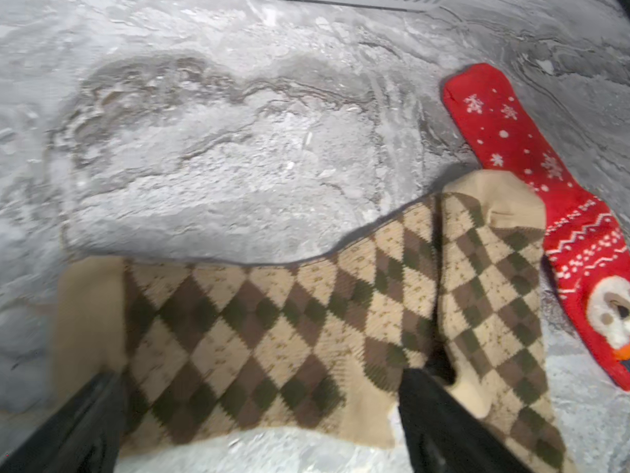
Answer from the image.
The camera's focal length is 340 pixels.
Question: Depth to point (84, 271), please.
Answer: I'd estimate 15.7 centimeters.

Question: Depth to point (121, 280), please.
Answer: I'd estimate 16.2 centimeters.

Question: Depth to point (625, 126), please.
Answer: I'd estimate 39.4 centimeters.

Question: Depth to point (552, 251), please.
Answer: I'd estimate 27.9 centimeters.

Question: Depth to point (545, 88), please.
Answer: I'd estimate 36.2 centimeters.

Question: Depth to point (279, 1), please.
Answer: I'd estimate 25.6 centimeters.

